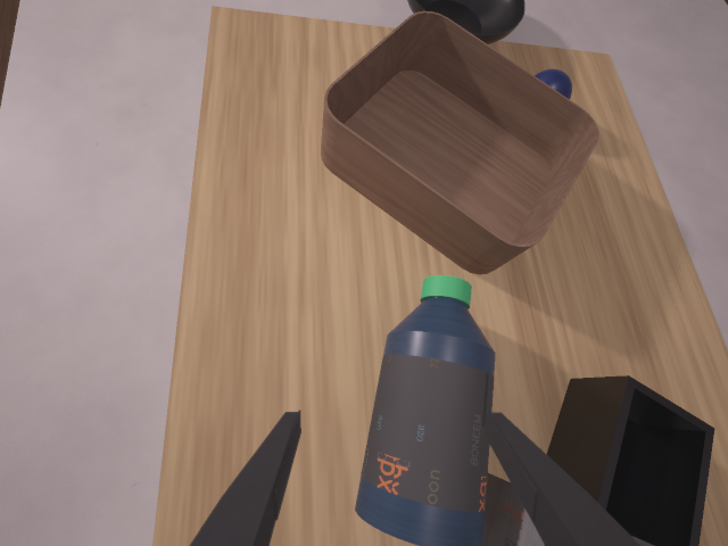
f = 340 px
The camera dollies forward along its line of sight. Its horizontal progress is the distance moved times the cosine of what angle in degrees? 69°
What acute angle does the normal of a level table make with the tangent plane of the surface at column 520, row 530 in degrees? 0°
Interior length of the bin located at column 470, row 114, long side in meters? 0.165m
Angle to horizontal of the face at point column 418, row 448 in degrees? 27°
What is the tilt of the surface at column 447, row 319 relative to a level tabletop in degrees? 38°
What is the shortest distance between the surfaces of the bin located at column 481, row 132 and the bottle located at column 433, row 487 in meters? 0.029m
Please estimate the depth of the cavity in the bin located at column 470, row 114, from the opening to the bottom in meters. 0.051m
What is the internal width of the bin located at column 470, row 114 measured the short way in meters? 0.139m
